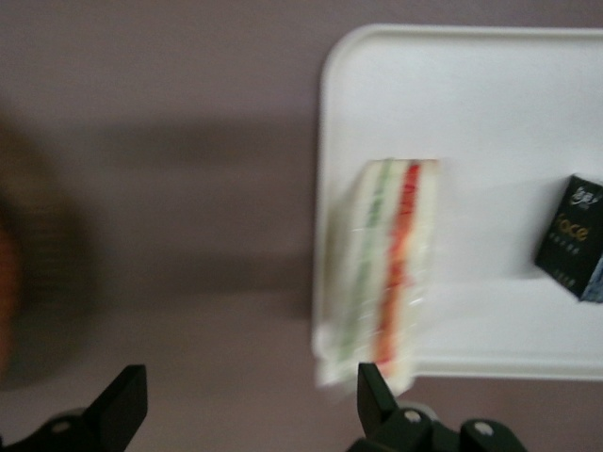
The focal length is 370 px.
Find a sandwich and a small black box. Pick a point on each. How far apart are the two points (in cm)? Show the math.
Sandwich: pixel (385, 267), depth ≈ 19.9 cm
Small black box: pixel (570, 234), depth ≈ 25.0 cm
Difference in the image plane ≈ 14.0 cm
Depth difference = 25.0 − 19.9 = 5.1 cm
Distance = √(difference in the image plane² + depth difference²) = √(14.0² + 5.1²) = 14.9 cm
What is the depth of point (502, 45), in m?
0.229
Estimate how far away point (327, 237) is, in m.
0.279
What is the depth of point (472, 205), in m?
0.268
